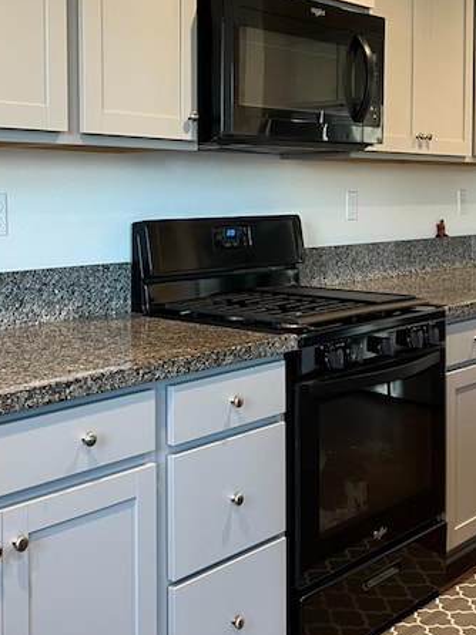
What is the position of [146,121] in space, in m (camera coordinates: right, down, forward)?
(-0.23, -0.50, 2.27)

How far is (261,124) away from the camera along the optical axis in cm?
252

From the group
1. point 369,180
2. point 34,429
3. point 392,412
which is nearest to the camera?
point 34,429

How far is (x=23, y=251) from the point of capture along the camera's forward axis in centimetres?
236

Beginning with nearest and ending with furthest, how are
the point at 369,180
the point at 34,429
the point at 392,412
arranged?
the point at 34,429, the point at 392,412, the point at 369,180

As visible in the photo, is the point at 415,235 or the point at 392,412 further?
the point at 415,235

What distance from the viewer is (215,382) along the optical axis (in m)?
2.09

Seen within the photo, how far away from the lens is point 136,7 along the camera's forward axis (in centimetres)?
221

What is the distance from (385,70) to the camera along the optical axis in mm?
3169

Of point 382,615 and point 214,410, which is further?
point 382,615

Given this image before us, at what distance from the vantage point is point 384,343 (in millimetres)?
2538

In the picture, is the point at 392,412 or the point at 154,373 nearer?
the point at 154,373

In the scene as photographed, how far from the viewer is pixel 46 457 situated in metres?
1.73

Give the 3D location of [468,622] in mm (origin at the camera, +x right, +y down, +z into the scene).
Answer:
(666, 881, 2808)

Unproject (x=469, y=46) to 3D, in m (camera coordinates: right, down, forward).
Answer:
(0.94, -1.10, 3.63)

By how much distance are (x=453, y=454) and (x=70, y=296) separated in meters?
1.36

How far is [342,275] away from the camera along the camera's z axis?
3504 millimetres

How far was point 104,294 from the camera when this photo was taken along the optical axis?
8.39 ft

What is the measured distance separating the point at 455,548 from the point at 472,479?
9.6 inches

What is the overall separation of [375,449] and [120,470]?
36.1 inches

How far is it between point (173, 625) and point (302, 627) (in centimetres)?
47

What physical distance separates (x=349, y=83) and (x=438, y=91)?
0.74 meters

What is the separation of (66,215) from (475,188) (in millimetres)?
2488
